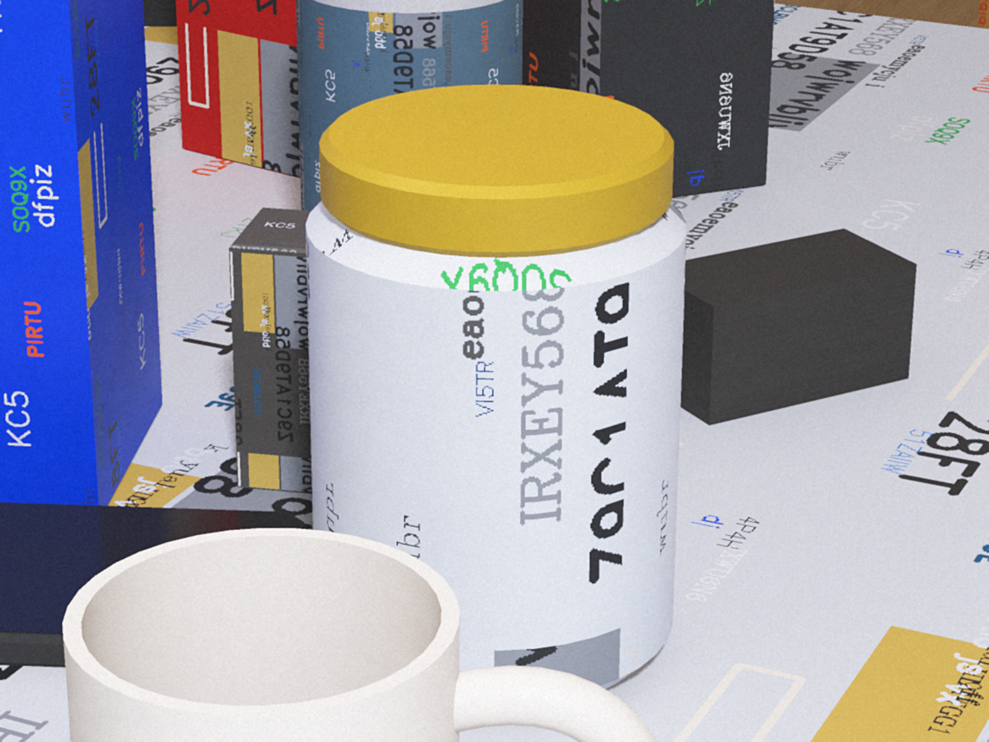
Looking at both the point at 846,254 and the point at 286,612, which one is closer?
the point at 286,612

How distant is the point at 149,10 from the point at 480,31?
1.213 feet

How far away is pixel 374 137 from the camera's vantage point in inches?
21.30

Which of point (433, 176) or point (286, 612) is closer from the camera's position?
point (286, 612)

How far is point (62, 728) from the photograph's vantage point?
0.552m

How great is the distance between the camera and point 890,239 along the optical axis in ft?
2.739

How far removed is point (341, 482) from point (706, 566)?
113 mm

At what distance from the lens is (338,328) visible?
0.536 m

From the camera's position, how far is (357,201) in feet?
1.722

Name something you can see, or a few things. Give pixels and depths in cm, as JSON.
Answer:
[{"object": "jar", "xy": [505, 363], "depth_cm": 52.1}]

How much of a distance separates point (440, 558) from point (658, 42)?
34.6 centimetres

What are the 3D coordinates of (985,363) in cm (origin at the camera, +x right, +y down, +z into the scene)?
(13.9, -0.2, 74.0)

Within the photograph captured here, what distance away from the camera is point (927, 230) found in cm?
84.3

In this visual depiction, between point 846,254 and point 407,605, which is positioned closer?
point 407,605

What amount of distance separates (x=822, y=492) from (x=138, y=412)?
17.8cm

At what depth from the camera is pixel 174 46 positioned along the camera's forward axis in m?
1.040

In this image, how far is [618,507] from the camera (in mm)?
544

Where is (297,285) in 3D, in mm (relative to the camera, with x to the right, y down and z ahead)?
(-48, -21, 637)
